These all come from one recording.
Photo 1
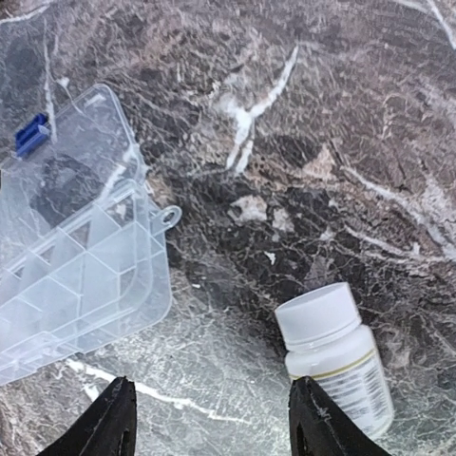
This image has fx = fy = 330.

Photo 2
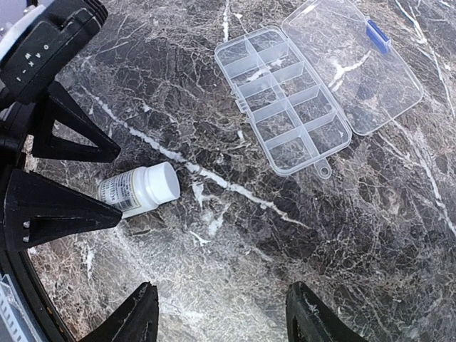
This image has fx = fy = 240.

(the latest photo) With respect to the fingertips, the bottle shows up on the left side of the frame.
